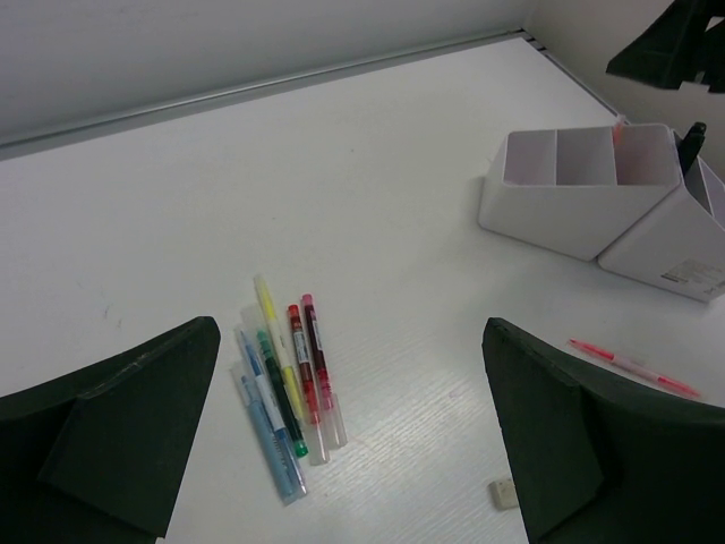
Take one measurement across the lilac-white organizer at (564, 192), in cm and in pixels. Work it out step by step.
Physical size ≈ 14.4 cm
Edge pixels: (576, 128), (583, 258)
Size in the image = sqrt((583 - 576)^2 + (258 - 128)^2) = 130 px
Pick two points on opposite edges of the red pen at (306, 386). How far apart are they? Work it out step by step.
Physical size ≈ 14.0 cm
Edge pixels: (291, 305), (321, 464)
Size in the image = sqrt((321 - 291)^2 + (464 - 305)^2) = 162 px
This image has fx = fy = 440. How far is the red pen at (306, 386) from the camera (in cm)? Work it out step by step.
Distance from the camera = focal length * physical size / size in the image = 440 * 14.0 / 162 = 38.0 cm
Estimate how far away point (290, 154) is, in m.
0.521
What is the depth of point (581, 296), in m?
0.481
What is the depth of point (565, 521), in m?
0.090
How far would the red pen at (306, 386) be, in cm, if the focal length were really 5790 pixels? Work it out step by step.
Distance from the camera = focal length * physical size / size in the image = 5790 * 14.0 / 162 = 500.4 cm
